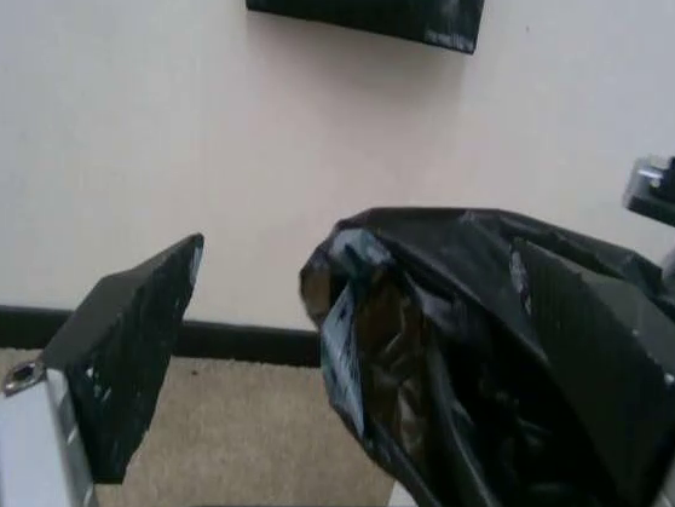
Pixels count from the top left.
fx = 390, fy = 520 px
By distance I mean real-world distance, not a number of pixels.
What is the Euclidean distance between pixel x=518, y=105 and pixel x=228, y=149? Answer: 425 millimetres
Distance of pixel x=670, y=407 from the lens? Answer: 74 millimetres
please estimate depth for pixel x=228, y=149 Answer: 545 millimetres
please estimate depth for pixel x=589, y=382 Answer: 93 millimetres
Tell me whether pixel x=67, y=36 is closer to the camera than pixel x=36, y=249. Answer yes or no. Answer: yes
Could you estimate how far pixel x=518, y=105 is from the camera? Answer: 584 millimetres
